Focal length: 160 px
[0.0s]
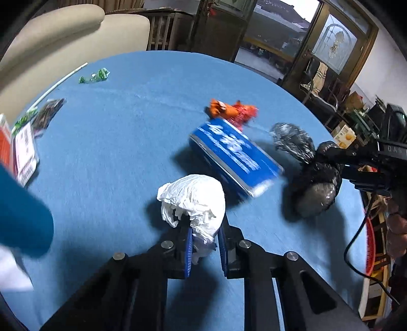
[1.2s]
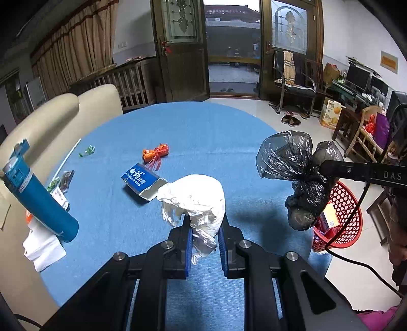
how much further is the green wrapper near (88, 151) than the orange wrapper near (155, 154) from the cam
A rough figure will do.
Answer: 10 cm.
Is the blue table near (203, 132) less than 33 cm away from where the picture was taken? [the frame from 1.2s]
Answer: No.
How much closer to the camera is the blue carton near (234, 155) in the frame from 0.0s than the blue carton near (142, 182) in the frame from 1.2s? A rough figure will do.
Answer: 15 cm.
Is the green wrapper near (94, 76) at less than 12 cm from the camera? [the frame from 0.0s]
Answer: No.
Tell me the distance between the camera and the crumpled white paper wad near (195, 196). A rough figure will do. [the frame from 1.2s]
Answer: 10 cm.
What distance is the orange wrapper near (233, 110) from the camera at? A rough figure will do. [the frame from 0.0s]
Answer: 20 cm.
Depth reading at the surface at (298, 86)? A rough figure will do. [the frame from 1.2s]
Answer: 160 cm.
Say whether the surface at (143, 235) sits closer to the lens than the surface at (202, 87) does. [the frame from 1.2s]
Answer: Yes.
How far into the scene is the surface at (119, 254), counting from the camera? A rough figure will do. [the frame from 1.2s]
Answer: 7 cm.
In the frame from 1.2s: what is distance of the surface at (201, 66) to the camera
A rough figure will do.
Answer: 194 cm.
